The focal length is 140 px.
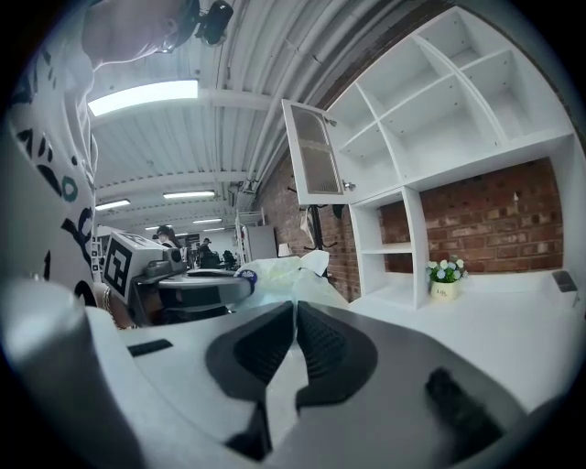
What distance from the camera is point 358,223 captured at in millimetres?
687

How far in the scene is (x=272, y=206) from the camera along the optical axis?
2.81m

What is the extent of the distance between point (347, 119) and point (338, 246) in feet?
3.44

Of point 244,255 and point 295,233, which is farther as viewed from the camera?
point 244,255

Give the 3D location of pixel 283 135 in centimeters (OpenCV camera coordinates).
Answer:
(-16.1, -137.5, 167.8)

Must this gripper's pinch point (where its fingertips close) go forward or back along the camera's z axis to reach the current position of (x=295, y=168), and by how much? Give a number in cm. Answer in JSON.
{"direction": "forward", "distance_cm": 47.6}

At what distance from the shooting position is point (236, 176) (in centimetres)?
306.5

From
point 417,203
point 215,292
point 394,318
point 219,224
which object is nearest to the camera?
point 215,292

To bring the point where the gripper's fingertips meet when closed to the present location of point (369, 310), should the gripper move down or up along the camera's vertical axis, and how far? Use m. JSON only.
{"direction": "down", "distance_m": 0.300}

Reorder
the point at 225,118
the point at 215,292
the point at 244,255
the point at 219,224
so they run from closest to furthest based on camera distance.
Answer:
the point at 215,292, the point at 225,118, the point at 244,255, the point at 219,224

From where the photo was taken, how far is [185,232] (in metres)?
3.71

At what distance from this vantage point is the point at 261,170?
2.49m

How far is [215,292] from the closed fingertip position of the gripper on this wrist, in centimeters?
7.7

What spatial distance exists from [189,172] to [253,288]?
3.68 metres

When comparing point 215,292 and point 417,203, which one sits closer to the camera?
point 215,292

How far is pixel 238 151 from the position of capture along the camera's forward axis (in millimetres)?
2371

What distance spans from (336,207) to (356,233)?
29.9 centimetres

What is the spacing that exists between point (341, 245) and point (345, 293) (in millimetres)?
463

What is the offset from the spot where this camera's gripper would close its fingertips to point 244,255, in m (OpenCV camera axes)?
(-1.083, 0.406, 2.789)

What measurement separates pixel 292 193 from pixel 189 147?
205.4cm

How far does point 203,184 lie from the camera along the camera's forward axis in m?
3.12

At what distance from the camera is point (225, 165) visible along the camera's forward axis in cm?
272.4

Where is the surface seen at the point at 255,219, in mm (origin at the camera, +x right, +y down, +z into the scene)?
(-1038, -382, 3499)

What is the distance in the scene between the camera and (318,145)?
2.170 feet

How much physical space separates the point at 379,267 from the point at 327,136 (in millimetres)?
835

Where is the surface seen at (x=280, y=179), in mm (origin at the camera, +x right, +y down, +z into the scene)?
(-250, -946, 2316)

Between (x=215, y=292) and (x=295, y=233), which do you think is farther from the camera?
(x=295, y=233)
